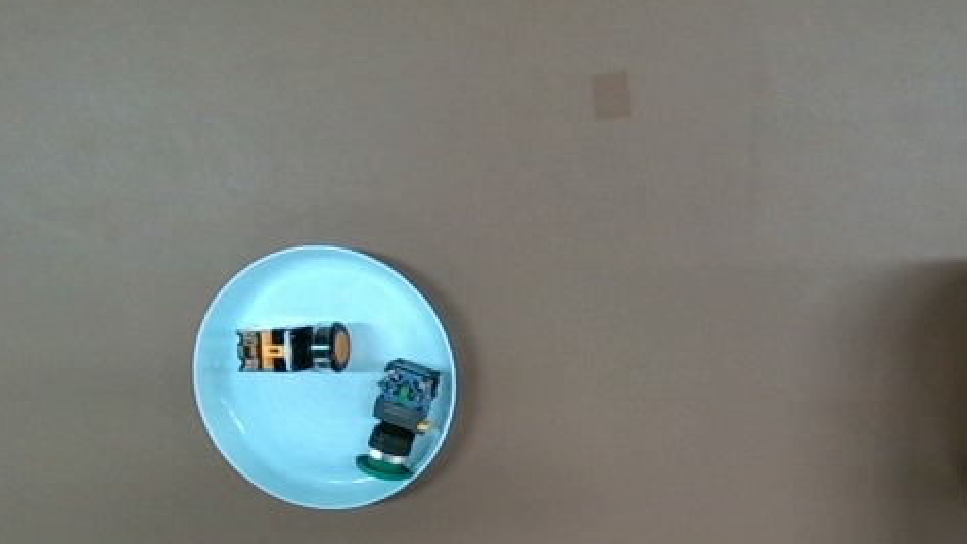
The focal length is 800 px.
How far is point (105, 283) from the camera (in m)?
0.564
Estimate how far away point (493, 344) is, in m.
0.554
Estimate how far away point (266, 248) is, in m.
0.554
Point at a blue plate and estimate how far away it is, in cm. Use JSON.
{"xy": [291, 432], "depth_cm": 57.0}
